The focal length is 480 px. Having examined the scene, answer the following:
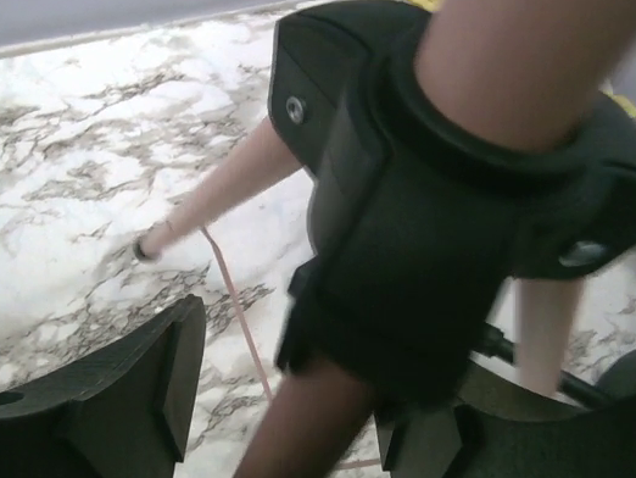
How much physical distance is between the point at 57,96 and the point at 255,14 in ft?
0.819

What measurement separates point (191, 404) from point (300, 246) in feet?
0.978

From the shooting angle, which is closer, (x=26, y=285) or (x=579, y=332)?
(x=26, y=285)

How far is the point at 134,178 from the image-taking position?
423 millimetres

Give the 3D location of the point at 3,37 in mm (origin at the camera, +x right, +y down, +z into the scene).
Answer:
(-310, -198, 461)

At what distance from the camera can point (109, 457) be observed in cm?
7.5

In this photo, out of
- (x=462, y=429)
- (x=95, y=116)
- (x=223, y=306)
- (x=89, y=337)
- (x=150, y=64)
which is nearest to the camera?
(x=462, y=429)

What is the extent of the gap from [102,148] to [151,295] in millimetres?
154

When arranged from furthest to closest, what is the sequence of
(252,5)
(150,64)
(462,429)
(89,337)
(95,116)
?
(252,5) → (150,64) → (95,116) → (89,337) → (462,429)

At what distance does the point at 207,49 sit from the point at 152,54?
5.9 cm

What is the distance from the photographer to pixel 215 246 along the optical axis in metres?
0.407

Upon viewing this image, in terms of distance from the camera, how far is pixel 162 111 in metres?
0.467

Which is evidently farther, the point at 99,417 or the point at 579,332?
the point at 579,332

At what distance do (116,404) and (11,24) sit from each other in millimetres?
521

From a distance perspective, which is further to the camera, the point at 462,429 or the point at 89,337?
the point at 89,337

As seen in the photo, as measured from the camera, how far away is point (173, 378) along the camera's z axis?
4.38 inches

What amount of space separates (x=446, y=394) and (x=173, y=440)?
0.069 meters

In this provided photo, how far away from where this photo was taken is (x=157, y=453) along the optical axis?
0.100 metres

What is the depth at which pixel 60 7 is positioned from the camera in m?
0.470

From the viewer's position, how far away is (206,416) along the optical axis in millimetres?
340

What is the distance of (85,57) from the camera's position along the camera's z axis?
479mm

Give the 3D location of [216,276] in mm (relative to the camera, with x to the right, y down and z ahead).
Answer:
(-85, 31, 395)

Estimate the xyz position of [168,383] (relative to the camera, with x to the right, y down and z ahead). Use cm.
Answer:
(-3.4, 3.3, 10.7)
